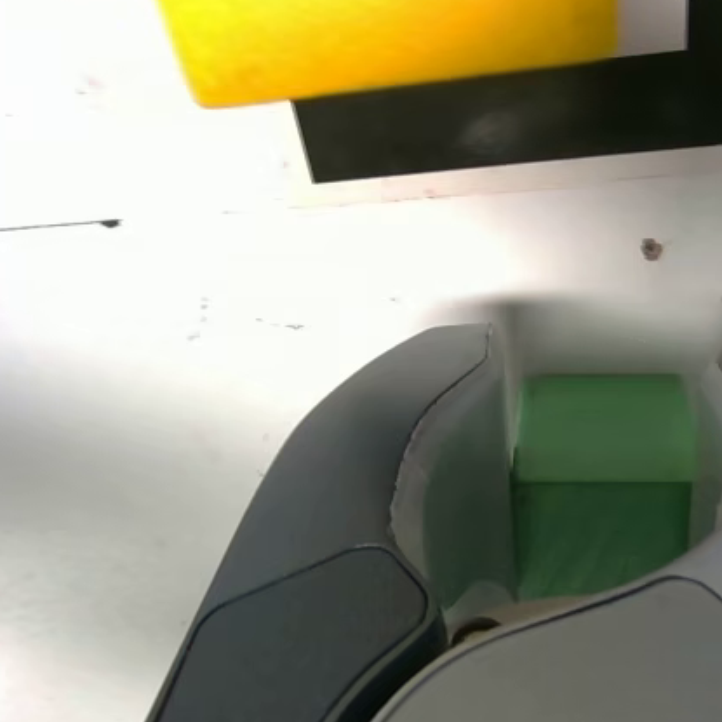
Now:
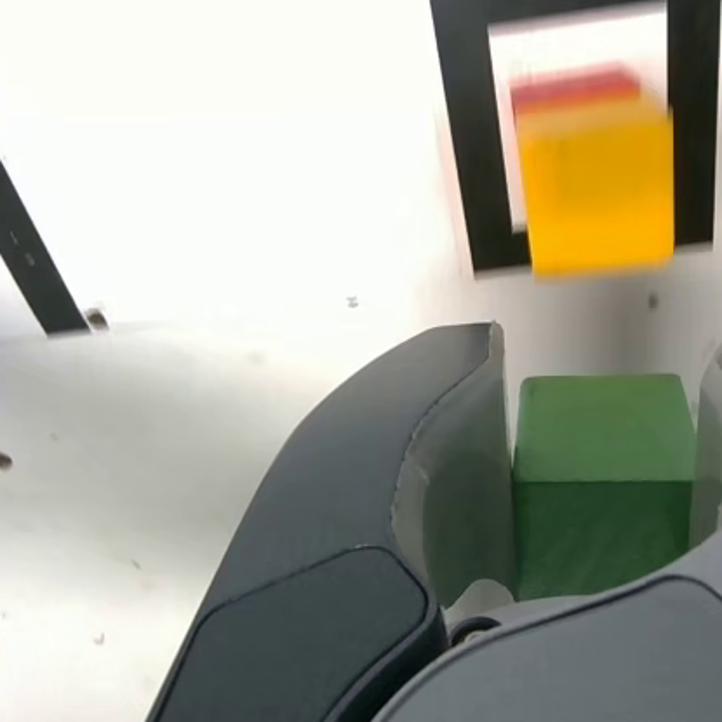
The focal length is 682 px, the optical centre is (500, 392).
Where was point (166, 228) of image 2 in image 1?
out of view
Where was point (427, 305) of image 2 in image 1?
[237, 235]
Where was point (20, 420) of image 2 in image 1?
out of view
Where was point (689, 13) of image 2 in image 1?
out of view
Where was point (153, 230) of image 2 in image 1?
out of view
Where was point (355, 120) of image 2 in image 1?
out of view
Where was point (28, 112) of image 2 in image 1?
out of view
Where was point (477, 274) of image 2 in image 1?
[318, 178]
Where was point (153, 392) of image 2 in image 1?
out of view
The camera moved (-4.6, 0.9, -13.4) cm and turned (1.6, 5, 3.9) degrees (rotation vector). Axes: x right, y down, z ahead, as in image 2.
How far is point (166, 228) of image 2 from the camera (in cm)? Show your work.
In image 1: out of view, so can't triangulate
Depth by eye ≈ 26.8 cm
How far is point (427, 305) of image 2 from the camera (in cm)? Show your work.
In image 1: (237, 235)
Lens distortion: small
Without the rotation = (237, 235) rotated by (-1.6, -5, -3.9) degrees = (158, 270)
Shift in x = 158 - 427 = -269 px
Pixels from centre = 158 - 500 = -342 px
Depth = (focal length × move right - pixels from centre × move ahead) / shift = (682 × (-4.6) - (-342) × (-13.4)) / (-269) = (-3137.2 - 4582.8) / (-269) = -7720 / (-269) = 28.7 cm
